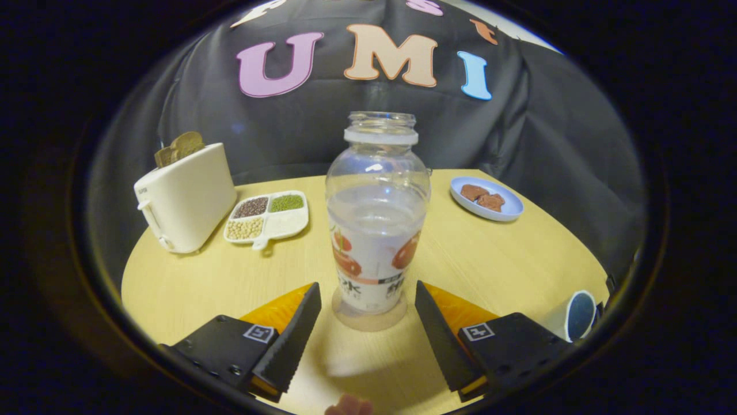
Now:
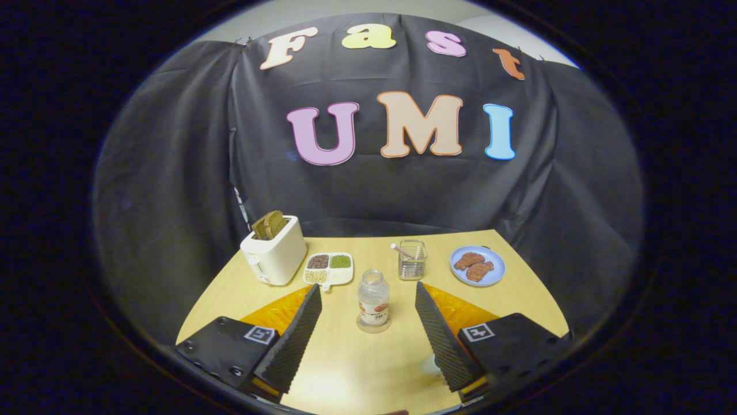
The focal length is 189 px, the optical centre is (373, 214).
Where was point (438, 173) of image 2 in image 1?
[411, 104]
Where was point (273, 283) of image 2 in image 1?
[178, 250]
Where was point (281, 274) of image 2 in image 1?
[188, 231]
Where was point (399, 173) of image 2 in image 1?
[365, 100]
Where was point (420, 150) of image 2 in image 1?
[391, 75]
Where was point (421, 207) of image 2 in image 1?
hidden
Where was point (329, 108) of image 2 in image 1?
[288, 39]
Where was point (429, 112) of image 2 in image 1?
[402, 44]
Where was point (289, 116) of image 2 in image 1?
[239, 54]
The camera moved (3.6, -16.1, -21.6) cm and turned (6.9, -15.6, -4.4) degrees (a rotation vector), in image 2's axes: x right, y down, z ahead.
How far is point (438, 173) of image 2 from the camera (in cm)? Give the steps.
Match in image 1: (411, 104)
Lens distortion: too large to triangulate
Depth ≈ 74.5 cm
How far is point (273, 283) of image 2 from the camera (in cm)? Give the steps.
Match in image 1: (178, 250)
Lens distortion: too large to triangulate
Depth ≈ 45.8 cm
